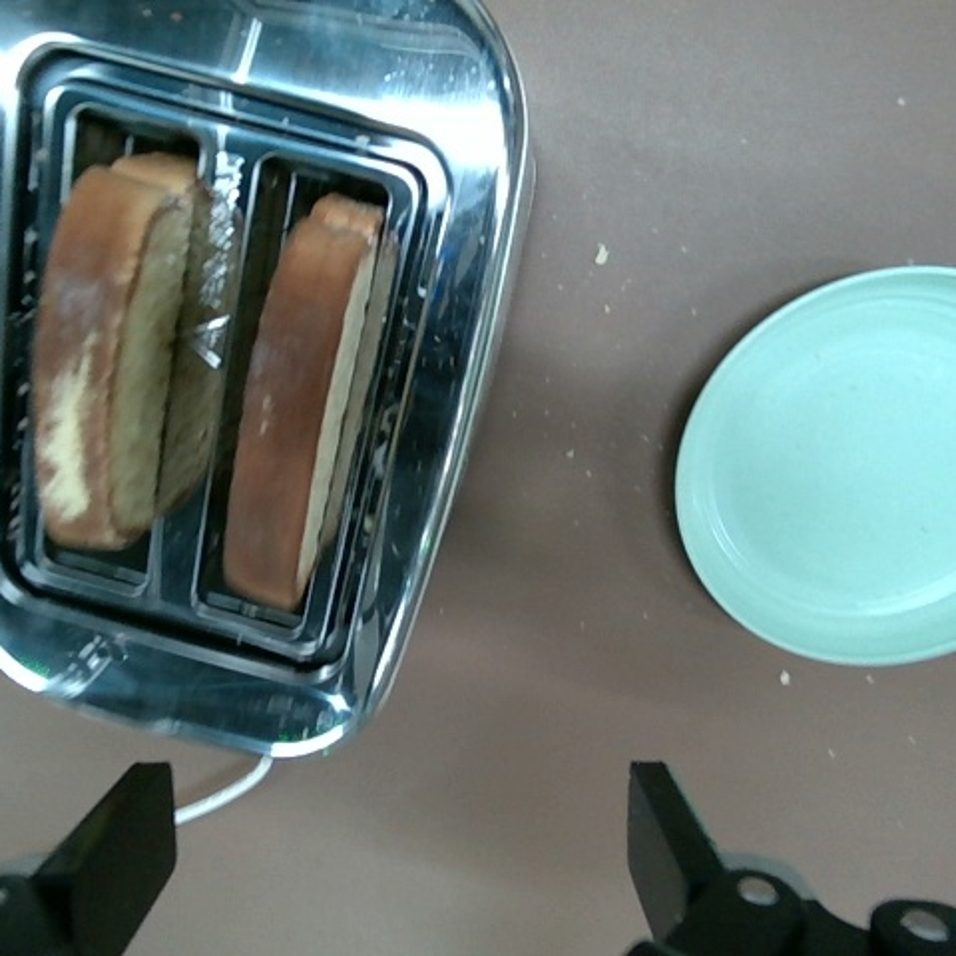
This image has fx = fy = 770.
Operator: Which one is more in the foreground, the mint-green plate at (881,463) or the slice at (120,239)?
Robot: slice
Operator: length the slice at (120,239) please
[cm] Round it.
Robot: 9
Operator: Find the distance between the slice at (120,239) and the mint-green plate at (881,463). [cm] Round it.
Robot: 36
